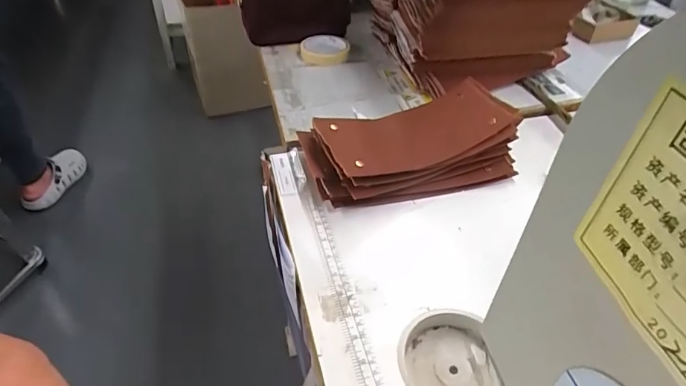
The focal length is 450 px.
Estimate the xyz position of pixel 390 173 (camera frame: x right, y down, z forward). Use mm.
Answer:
(57, -24, 552)

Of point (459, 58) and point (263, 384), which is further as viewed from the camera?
point (263, 384)

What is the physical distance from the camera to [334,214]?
0.547 metres

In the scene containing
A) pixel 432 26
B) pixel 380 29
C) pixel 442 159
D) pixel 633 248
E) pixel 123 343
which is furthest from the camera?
pixel 123 343

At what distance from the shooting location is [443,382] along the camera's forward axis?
41.9 centimetres

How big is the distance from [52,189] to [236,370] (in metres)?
0.814

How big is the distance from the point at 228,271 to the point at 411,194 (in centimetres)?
110.1

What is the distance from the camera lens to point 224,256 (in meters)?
1.518

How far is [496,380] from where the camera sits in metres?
0.418

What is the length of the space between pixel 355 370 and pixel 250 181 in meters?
1.315

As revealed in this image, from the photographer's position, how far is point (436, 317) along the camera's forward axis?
0.454 meters

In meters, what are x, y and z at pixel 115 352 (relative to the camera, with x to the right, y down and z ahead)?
(-0.700, 0.489, 1.400)

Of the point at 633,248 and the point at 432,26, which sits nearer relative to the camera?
the point at 633,248

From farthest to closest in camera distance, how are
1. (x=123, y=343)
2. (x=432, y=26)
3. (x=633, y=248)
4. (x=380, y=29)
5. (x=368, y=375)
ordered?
(x=123, y=343) > (x=380, y=29) > (x=432, y=26) > (x=368, y=375) > (x=633, y=248)

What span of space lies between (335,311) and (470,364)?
138mm

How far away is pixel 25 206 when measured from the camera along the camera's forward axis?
1340mm

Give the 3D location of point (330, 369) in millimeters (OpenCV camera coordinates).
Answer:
(-11, 165, 425)

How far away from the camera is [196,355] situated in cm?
148.3

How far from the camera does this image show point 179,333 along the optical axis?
4.843ft

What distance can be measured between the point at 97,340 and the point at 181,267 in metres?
0.316

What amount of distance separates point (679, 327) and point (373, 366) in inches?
13.59

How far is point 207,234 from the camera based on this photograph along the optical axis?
5.010ft

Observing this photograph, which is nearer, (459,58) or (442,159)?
(442,159)
